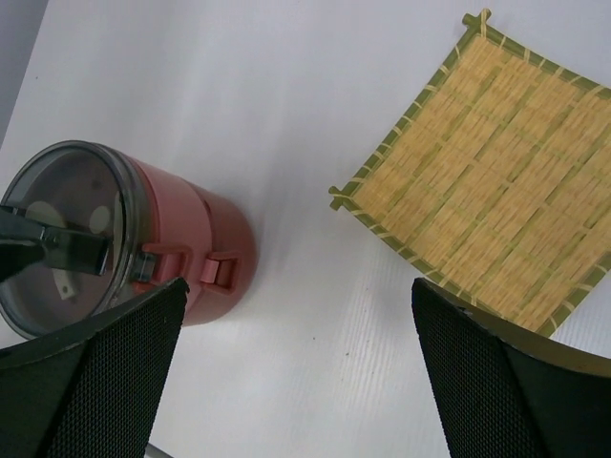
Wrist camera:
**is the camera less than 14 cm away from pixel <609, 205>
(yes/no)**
No

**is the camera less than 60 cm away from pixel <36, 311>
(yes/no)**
Yes

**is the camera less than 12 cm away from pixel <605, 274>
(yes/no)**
No

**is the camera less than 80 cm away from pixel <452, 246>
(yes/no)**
Yes

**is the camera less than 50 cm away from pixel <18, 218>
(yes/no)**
Yes

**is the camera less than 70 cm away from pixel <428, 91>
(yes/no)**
Yes

